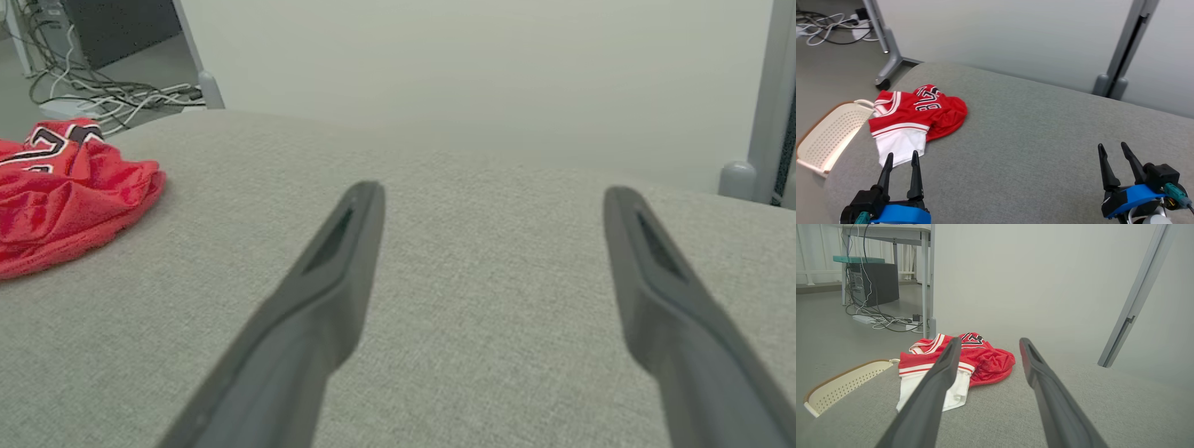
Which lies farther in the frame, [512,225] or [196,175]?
[196,175]

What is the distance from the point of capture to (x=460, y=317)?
0.950 ft

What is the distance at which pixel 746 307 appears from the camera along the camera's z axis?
25.8 cm

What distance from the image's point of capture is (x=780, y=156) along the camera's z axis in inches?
21.51

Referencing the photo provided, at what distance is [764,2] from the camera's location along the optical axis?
1.551 ft

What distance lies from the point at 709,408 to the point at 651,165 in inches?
25.59

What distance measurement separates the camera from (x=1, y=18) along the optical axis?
272.4 centimetres

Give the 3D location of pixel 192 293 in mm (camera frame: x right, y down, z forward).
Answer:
(-115, 39, 348)

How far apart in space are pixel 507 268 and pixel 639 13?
0.401 meters

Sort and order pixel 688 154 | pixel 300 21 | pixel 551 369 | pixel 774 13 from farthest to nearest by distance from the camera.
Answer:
pixel 300 21
pixel 688 154
pixel 774 13
pixel 551 369

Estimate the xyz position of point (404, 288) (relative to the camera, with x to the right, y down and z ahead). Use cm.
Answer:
(0.4, 3.5, 31.6)

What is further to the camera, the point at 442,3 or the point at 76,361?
the point at 442,3

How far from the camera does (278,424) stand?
6.9 centimetres

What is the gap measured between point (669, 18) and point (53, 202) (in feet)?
1.844

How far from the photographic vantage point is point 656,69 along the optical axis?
1.891ft

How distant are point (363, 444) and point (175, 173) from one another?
13.07 inches

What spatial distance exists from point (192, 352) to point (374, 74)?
625 millimetres

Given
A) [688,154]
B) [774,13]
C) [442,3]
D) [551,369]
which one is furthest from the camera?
[442,3]

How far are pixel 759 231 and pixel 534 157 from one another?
0.452 meters

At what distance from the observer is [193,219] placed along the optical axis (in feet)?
1.394

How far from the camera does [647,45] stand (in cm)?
56.9

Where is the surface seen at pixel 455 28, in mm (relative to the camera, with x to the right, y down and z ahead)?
(75, -259, 717)

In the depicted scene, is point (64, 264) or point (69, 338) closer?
point (69, 338)
